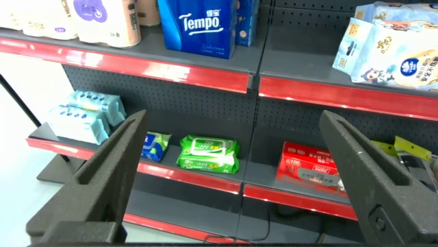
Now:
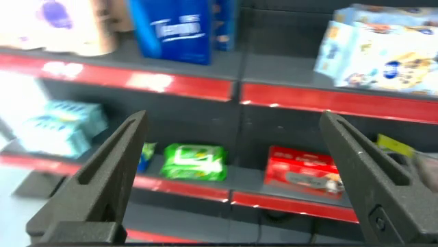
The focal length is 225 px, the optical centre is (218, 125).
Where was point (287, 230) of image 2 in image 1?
[296, 228]
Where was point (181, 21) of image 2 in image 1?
[206, 16]
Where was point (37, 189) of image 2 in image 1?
[59, 174]
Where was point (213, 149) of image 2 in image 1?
[227, 142]
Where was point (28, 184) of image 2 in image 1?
[51, 169]
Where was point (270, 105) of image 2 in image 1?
[285, 98]
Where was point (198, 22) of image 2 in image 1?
[218, 17]
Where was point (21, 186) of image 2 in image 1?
[45, 170]
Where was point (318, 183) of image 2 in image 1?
[330, 180]
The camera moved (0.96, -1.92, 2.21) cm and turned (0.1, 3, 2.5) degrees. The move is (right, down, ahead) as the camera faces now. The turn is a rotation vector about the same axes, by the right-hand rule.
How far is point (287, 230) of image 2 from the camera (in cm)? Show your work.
In image 1: (296, 228)
Lens distortion: small
Corrected for the turn = (296, 228) rotated by (-0.1, -3, -2.5) degrees = (287, 224)
Shift in y = 224 - 230 = -6 px, too small to triangulate
Depth ≈ 95.0 cm
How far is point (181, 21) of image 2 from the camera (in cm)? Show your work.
In image 1: (206, 16)
Lens distortion: small
Corrected for the turn = (206, 16) rotated by (-0.1, -3, -2.5) degrees = (189, 17)
Shift in x = 189 - 181 = 8 px, too small to triangulate
Depth ≈ 42.4 cm
